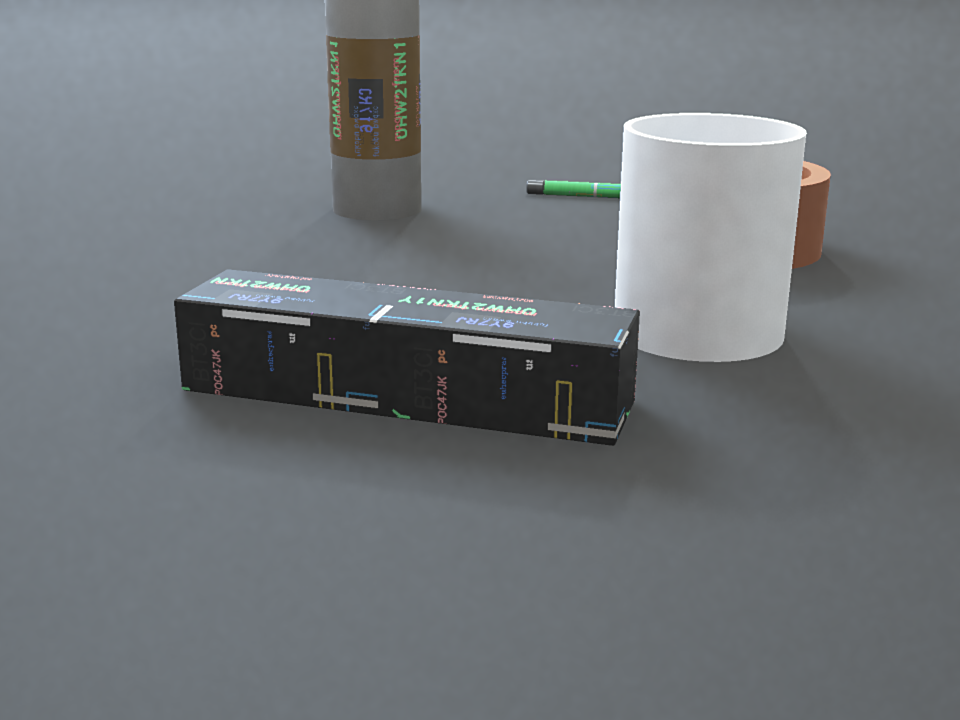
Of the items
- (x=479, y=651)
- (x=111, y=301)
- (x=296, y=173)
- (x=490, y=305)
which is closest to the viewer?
(x=479, y=651)

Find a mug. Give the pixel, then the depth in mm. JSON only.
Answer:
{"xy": [708, 233], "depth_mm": 510}

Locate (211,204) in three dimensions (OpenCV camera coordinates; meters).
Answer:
(-0.184, -0.107, 0.803)

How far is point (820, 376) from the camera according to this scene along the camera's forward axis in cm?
51.5

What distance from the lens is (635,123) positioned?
549 millimetres

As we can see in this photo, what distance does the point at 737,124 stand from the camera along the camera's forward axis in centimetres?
56.5

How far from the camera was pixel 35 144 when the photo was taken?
1000mm

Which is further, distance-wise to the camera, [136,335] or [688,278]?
[136,335]

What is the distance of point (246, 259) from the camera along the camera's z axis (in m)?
0.679

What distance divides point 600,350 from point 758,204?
4.85 inches

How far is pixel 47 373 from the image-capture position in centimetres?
51.2

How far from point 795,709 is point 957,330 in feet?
1.080

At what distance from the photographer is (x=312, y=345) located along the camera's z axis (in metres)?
0.468

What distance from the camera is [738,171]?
499 millimetres

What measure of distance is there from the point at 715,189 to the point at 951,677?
24.8 cm

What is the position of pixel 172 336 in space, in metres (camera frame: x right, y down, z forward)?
(-0.146, -0.011, 0.557)

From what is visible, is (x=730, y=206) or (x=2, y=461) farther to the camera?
(x=730, y=206)

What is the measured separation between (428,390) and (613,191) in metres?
0.402
